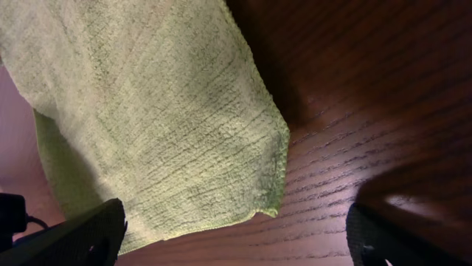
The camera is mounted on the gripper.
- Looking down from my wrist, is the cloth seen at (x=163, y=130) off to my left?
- yes
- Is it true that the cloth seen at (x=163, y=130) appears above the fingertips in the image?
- yes
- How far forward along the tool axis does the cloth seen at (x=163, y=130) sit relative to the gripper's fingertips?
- about 6.1 cm
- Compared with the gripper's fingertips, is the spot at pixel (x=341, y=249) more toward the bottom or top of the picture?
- bottom
